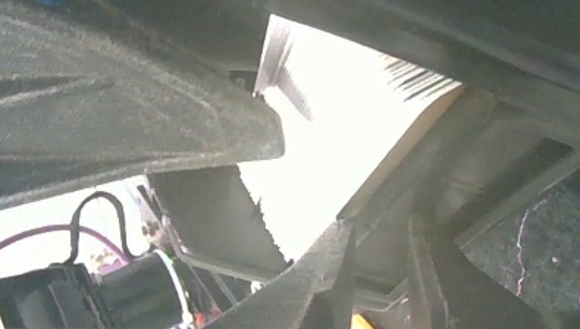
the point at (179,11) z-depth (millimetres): 147
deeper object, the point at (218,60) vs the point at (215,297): point at (215,297)
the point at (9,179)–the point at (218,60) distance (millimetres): 51
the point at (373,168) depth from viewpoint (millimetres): 124
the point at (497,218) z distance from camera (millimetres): 132
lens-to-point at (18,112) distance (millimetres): 132
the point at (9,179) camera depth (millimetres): 139
